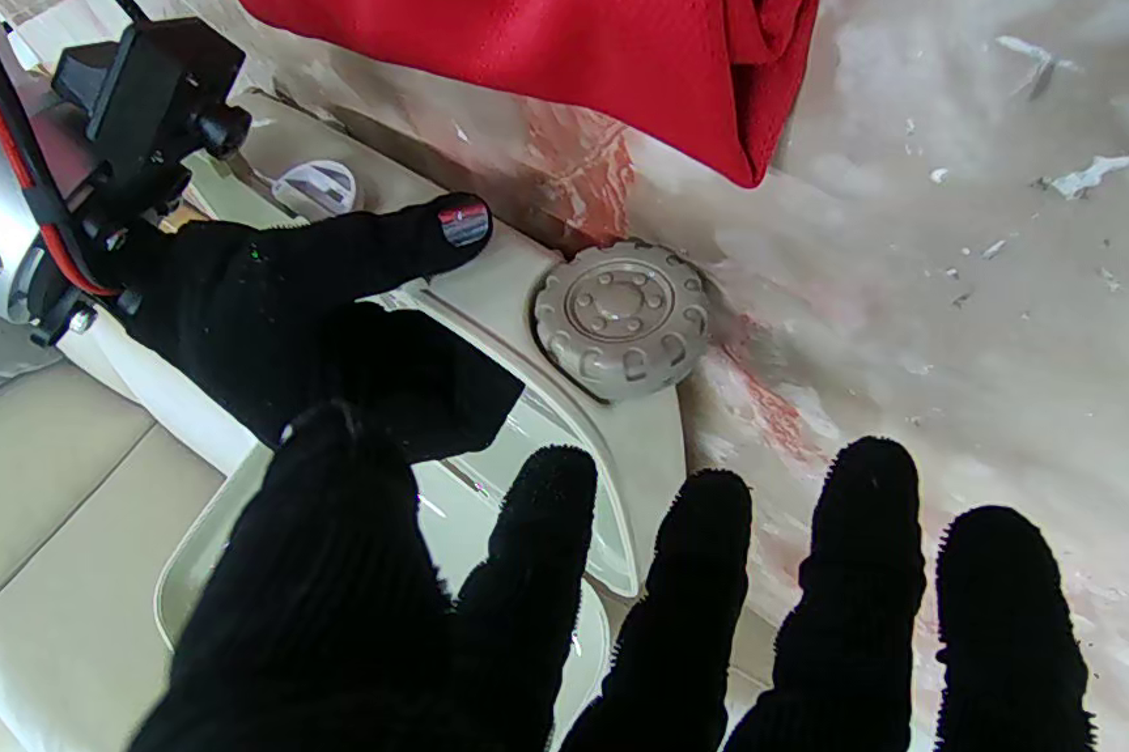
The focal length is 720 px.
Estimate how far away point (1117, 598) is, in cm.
21.0
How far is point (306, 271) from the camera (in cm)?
20.8
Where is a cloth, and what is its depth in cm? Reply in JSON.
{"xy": [646, 33], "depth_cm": 14.4}
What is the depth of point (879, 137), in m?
0.157
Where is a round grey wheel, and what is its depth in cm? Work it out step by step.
Location: (623, 301)
Endpoints: (539, 338), (708, 302)
Apparent size = sqrt((708 - 539)^2 + (338 - 302)^2) = 173 px
Actual size: about 5.4 cm
Depth = focal length * actual size / apparent size = 720 * 5.4 / 173 = 22.5 cm
